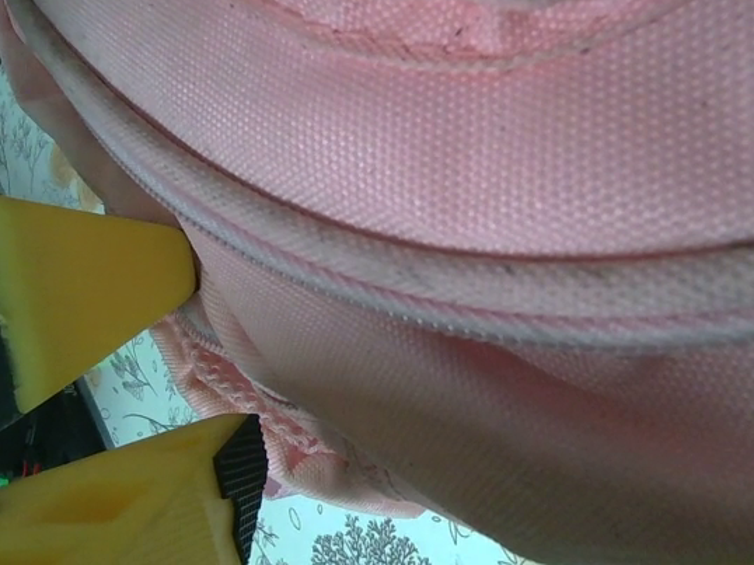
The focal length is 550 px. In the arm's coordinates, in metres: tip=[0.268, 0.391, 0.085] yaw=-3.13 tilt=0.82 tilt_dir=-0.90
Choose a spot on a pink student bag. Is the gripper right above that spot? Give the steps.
Pink student bag: pixel (627, 375)
Where the gripper would land: (434, 436)
Error right in the image ≈ 0.035 m
Error up in the image ≈ 0.013 m
Image right, in the arm's axes = (cos(yaw), sin(yaw)) = (cos(-3.13), sin(-3.13)) = (-1.000, -0.012)
Image up, in the arm's axes = (-sin(yaw), cos(yaw)) = (0.012, -1.000)
Move = error right · image right + error up · image up = 0.035 · (-1.000, -0.012) + 0.013 · (0.012, -1.000) = (-0.035, -0.013) m
Goal = tip + move = (0.268, 0.391) + (-0.035, -0.013) = (0.233, 0.378) m
Distance to move = √((-0.035)² + (-0.013)²) = 0.037 m
Lined up (within 0.02 m)? 0.037 ≥ 0.02, so no
